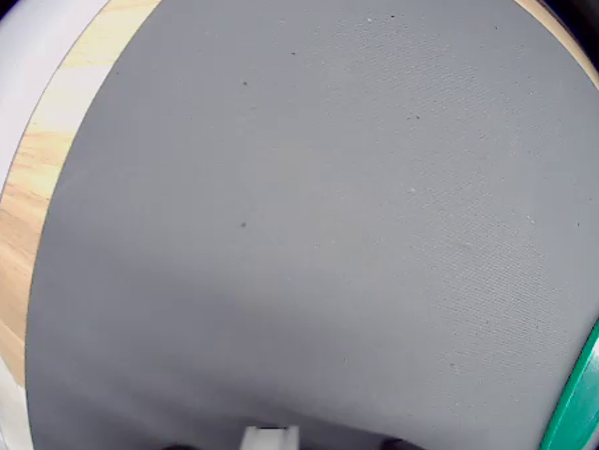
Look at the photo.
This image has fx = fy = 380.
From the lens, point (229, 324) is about 8 cm away.
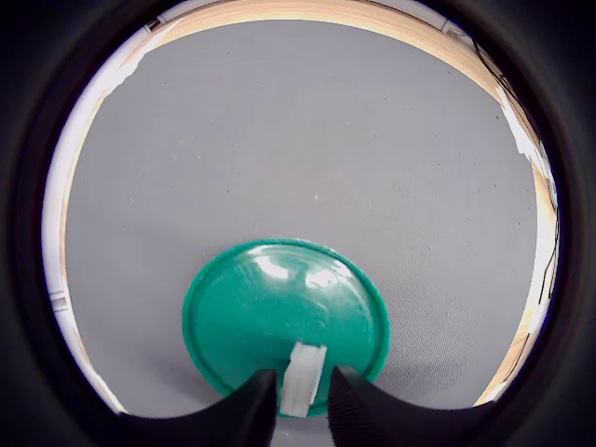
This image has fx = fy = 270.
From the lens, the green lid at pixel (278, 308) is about 10 cm away.
